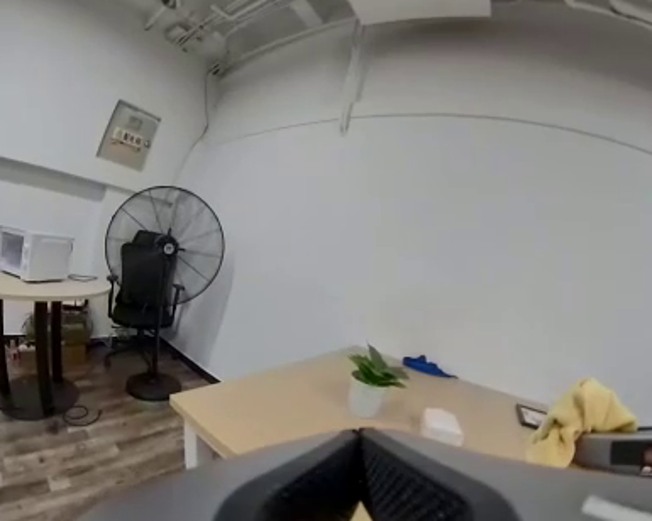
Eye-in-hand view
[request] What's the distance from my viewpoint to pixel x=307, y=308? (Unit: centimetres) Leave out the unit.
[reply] 155
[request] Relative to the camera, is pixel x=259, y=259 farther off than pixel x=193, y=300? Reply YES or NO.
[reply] NO
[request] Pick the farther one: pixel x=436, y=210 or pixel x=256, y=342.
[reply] pixel x=256, y=342
